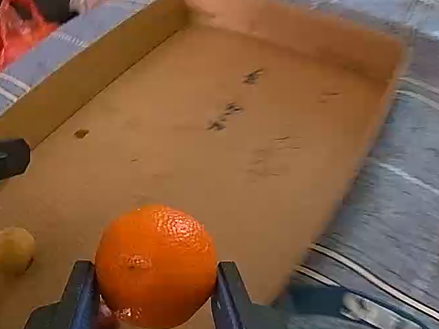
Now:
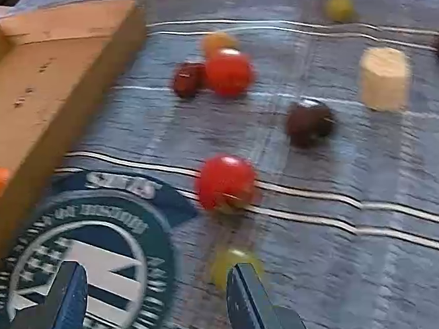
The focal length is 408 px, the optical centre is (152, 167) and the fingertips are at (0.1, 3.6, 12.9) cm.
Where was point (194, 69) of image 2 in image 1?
out of view
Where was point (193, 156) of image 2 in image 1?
out of view
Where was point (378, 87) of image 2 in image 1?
out of view
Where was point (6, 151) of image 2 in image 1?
[208, 195]
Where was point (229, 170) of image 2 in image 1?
out of view
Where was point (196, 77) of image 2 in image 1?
out of view
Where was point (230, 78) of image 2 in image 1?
out of view
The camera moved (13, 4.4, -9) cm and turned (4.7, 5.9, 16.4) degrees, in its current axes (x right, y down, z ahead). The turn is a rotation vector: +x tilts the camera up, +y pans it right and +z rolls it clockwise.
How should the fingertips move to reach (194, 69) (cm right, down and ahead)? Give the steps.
Same point in image 1: out of view, so can't triangulate
Estimated depth ≈ 27.6 cm
Right of the camera ≈ 2.9 cm
Down from the camera ≈ -6.8 cm
From the fingertips = (right, down, depth) - fingertips = (2.9, -6.8, 27.6) - (0.1, 3.6, 12.9) = (2.8, -10.4, 14.7) cm
Between the fingers? no
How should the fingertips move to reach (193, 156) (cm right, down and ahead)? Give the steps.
Same point in image 1: out of view, so can't triangulate
Estimated depth ≈ 24.6 cm
Right of the camera = (x - centre x) · depth / focal length = (193 - 152) · 24.6 / 408 = 2.5 cm
Down from the camera = (y - centre y) · depth / focal length = (156 - 167) · 24.6 / 408 = -0.7 cm
From the fingertips = (right, down, depth) - fingertips = (2.5, -0.7, 24.6) - (0.1, 3.6, 12.9) = (2.4, -4.3, 11.7) cm
Between the fingers? no
